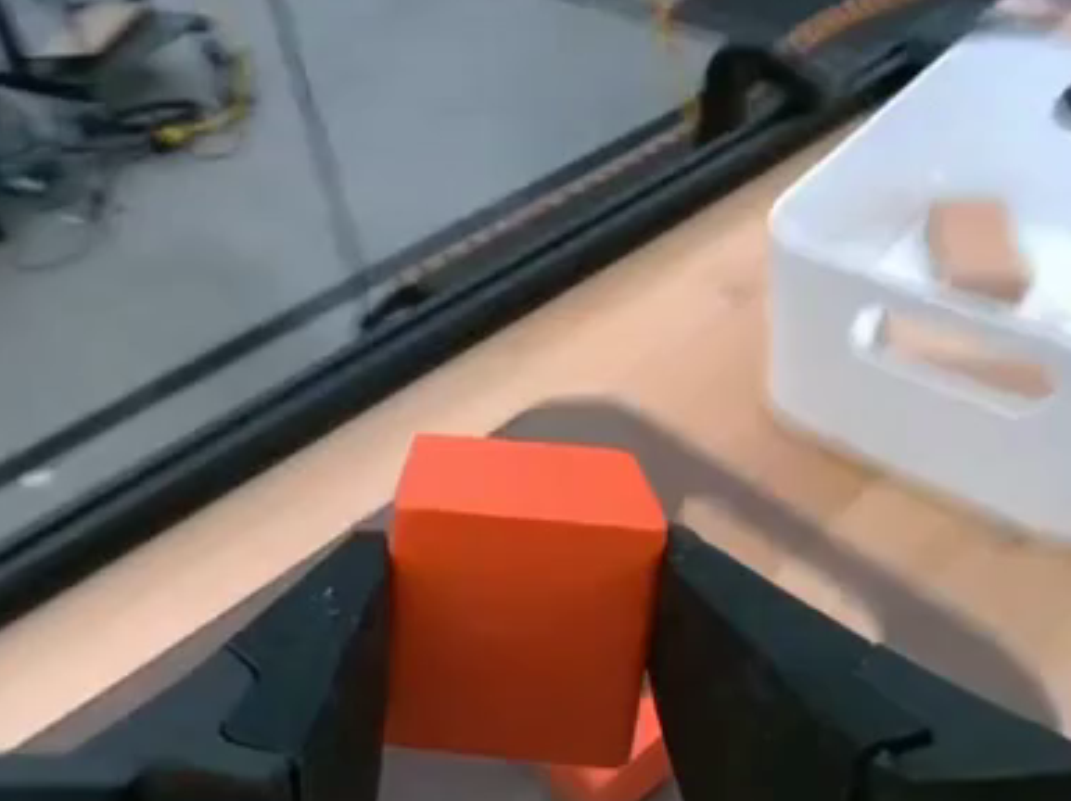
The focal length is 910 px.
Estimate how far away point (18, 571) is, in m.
0.302
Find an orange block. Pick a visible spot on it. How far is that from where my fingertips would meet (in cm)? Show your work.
Where the fingertips would meet: at (508, 586), depth ≈ 11.0 cm
Orange block: at (521, 596), depth ≈ 9.8 cm
Ahead = object depth − fingertip depth = 9.8 − 11.0 = -1.2 cm
Right of the fingertips ≈ 0.0 cm
Down from the fingertips ≈ -0.1 cm
Total distance = √(ahead² + right² + down²) = √((-1.2)² + 0.0² + (-0.1)²) = 1.2 cm
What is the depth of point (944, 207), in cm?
38.8
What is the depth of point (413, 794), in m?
0.249
